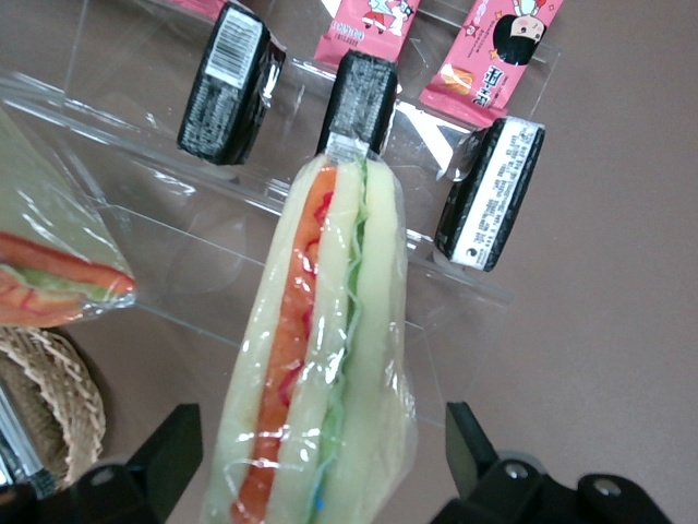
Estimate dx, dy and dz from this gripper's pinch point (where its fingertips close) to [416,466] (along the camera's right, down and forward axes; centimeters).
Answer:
(6.7, 13.4, 23.0)

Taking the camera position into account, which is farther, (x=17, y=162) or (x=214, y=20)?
(x=214, y=20)

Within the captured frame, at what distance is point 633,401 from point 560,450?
0.077 metres

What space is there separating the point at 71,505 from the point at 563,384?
372 millimetres

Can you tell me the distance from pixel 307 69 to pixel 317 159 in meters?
0.183

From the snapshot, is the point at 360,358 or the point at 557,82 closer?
the point at 360,358

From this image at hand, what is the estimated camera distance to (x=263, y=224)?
1.166ft

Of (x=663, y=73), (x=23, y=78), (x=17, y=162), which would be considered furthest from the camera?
(x=23, y=78)

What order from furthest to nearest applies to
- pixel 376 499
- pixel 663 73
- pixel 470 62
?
pixel 663 73, pixel 470 62, pixel 376 499

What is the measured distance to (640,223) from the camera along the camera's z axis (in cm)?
33.9

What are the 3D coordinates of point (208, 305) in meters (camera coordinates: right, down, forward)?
(-0.128, 0.037, 0.370)

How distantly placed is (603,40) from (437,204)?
0.579ft

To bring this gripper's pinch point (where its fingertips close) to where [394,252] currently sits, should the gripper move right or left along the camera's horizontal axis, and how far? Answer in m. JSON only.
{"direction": "right", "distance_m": 0.025}

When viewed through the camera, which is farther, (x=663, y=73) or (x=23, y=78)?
(x=23, y=78)

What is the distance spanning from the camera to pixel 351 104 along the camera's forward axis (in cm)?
20.0

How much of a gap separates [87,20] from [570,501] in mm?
435

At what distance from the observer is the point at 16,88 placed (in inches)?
13.66

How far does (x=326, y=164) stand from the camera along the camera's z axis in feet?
0.606

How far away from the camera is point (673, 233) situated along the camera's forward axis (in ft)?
1.114

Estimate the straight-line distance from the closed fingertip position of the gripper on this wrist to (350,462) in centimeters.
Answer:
2.5

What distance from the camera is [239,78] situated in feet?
0.658

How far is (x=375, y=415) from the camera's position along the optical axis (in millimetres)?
142

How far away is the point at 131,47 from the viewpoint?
337 millimetres

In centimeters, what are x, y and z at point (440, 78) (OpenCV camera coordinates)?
(5.6, -12.0, 27.2)

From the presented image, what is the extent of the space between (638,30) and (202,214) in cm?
37.3

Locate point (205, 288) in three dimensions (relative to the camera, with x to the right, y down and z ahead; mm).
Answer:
(-130, 23, 368)

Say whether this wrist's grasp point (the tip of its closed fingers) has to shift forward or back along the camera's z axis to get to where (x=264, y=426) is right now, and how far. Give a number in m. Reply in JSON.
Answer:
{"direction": "back", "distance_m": 0.021}
